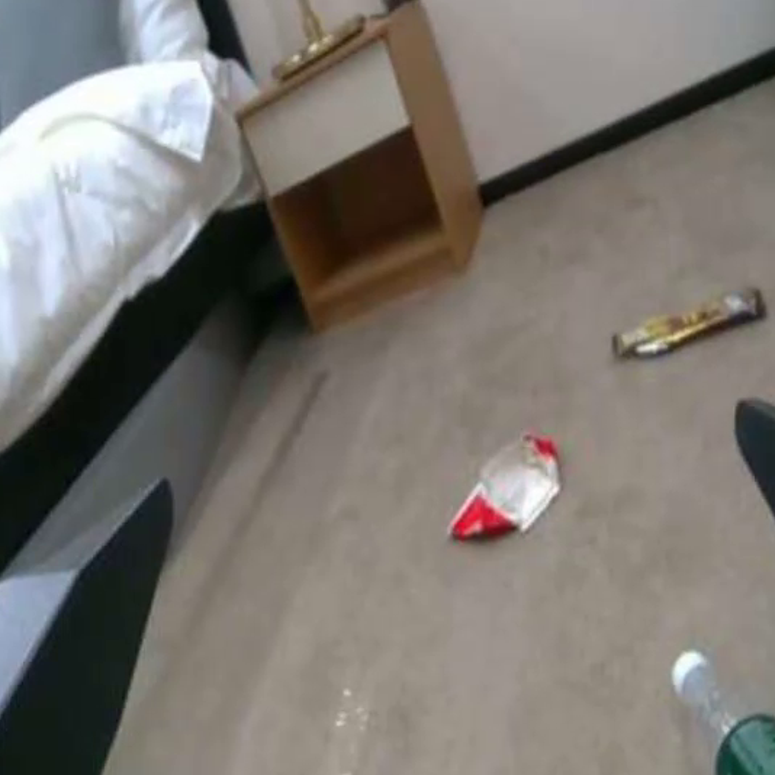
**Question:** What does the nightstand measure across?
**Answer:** About 1.6 feet, judging by the image.

